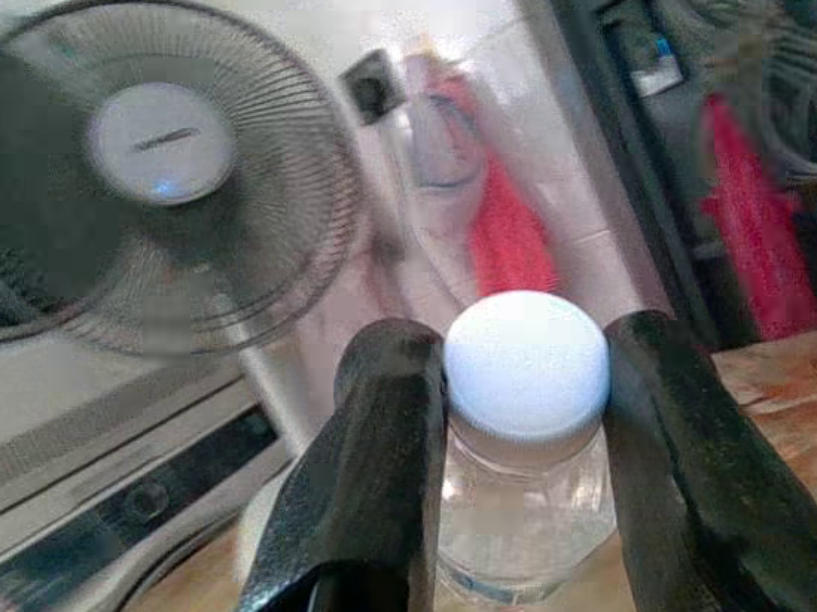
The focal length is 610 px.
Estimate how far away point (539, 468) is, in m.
0.098
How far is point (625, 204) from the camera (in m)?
0.872
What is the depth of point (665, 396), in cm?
7.5
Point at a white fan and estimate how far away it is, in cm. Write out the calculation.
Location: (165, 186)
Edges: (132, 353), (204, 8)
Size in pixels = √((204 − 132)² + (353 − 8)²) = 352 px
Actual size ≈ 33.0 cm
Distance from the camera = focal length × actual size ÷ size in pixels = 610 × 33.0 ÷ 352 = 57.2 cm
